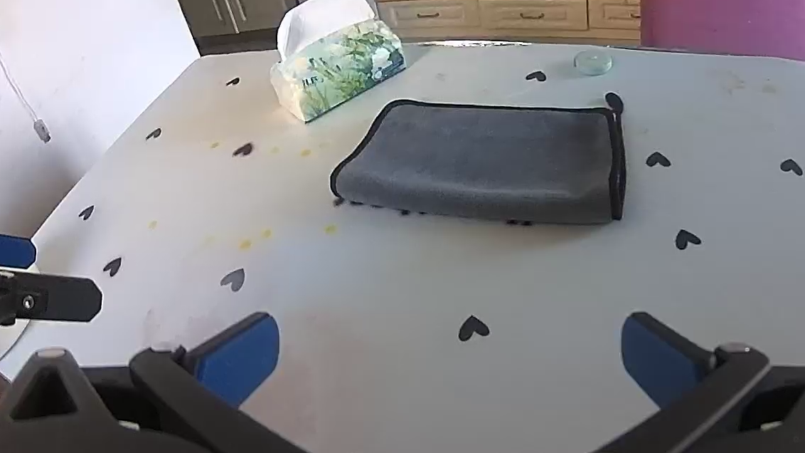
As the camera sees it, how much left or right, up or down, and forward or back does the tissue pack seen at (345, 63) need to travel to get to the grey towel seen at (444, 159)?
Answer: Right: 13.5 centimeters / down: 13.5 centimeters / back: 11.4 centimeters.
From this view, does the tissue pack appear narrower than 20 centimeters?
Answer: Yes.
